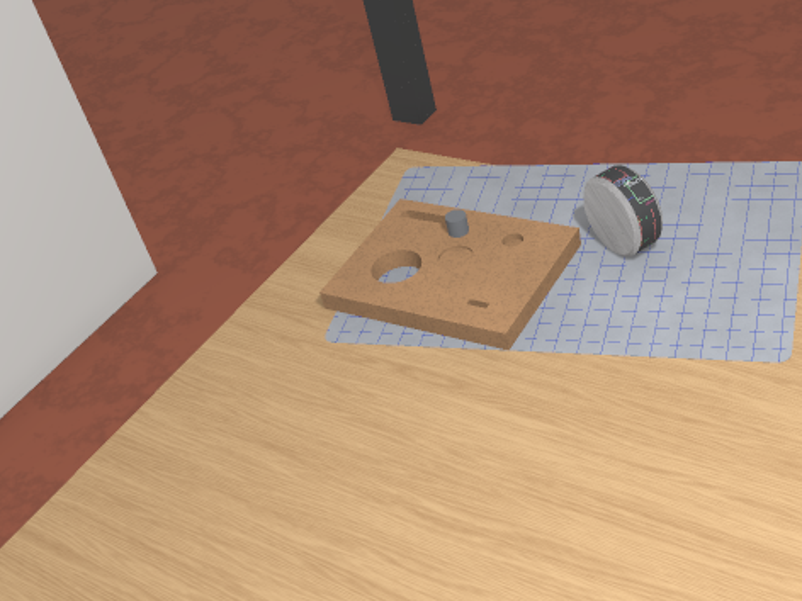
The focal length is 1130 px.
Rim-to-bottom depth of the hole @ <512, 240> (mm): 8 mm
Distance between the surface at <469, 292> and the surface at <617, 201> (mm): 164 mm
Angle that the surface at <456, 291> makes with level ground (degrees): 0°
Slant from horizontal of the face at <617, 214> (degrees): 89°
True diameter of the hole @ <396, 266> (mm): 53 mm
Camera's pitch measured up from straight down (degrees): 52°
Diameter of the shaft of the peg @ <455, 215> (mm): 22 mm
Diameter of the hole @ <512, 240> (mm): 22 mm
